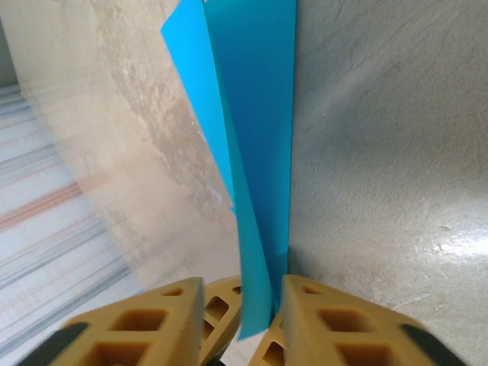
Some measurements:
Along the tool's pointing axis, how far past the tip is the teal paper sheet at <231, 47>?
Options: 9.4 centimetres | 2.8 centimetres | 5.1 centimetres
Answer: 5.1 centimetres
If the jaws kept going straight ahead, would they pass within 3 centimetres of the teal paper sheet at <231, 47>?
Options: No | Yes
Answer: No
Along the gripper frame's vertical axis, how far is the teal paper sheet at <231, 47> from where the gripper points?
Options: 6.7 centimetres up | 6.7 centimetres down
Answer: 6.7 centimetres up
